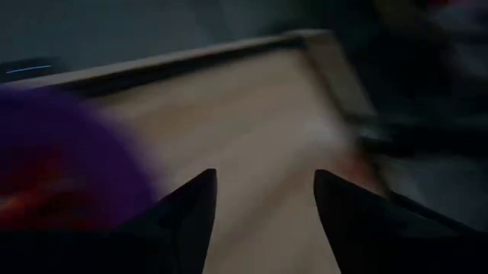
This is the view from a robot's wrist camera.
How far should the hand move laterally to line up with the bucket at (62, 167) in centimeters? Roughly is fine. Don't use digits. Answer: Left: seventeen centimetres
Along the gripper's pointing direction, how far is the fingertip plane from the bucket at (62, 167) in centimeters? Roughly is fine. Don't use digits. Answer: Ten centimetres
